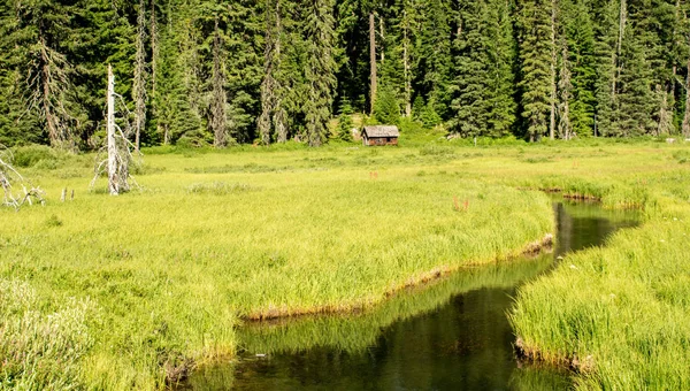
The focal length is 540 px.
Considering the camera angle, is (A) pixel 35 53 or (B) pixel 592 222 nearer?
(B) pixel 592 222

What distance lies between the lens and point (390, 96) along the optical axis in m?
75.7

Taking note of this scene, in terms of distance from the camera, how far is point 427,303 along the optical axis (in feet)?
48.8

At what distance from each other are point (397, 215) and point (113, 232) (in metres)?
10.5

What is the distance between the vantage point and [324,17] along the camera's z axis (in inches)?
2721

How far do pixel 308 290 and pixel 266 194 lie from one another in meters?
14.8

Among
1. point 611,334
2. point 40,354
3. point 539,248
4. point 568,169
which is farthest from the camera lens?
point 568,169

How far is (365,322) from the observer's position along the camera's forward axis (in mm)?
13203

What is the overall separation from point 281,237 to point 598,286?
9619mm

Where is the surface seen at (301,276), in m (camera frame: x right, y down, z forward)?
(-1.11, 2.09, 13.95)

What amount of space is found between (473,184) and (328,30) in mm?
43865

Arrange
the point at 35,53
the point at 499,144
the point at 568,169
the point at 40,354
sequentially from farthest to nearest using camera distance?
the point at 499,144, the point at 35,53, the point at 568,169, the point at 40,354

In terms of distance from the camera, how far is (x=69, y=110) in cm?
5428

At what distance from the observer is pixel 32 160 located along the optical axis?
44875 millimetres

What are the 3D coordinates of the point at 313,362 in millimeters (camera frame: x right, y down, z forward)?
(-652, 3450, 11172)

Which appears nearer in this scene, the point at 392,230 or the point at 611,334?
the point at 611,334

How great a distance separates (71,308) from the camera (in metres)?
9.78

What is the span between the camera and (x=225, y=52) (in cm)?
6700

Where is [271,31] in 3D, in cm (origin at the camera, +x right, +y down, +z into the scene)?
(-975, -2189, 7238)

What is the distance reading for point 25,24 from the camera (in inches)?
2077

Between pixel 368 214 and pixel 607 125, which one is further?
pixel 607 125

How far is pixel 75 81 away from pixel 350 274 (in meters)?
58.7

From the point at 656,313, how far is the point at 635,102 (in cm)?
7958
